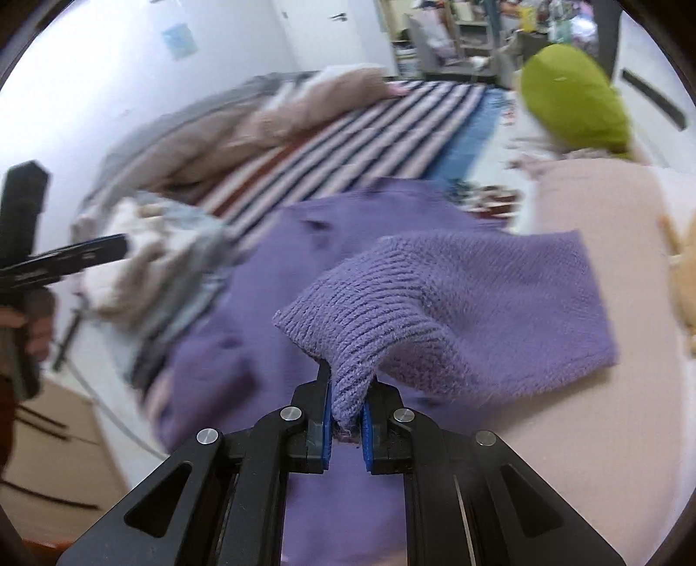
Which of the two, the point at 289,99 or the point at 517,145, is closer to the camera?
the point at 517,145

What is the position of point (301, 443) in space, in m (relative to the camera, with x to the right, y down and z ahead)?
(-0.012, 0.044, 0.069)

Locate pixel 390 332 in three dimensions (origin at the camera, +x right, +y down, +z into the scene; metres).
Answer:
(0.017, 0.014, 0.096)

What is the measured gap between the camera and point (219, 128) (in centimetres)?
61.2

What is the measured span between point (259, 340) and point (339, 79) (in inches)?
32.08

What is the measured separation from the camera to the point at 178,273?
16.01 inches

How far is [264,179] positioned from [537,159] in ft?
2.20

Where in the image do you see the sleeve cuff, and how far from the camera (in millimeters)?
[348, 348], 96 millimeters

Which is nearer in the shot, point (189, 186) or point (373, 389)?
point (373, 389)

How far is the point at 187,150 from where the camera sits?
23.08 inches

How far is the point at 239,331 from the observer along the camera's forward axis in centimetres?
32.5

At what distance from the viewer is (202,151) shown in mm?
635

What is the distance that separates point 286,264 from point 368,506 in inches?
12.41

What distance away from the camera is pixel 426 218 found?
15.36 inches

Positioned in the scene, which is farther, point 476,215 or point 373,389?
point 476,215

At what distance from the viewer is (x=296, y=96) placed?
68.3cm

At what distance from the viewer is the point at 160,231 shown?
1.334ft

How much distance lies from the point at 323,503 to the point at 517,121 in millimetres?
855
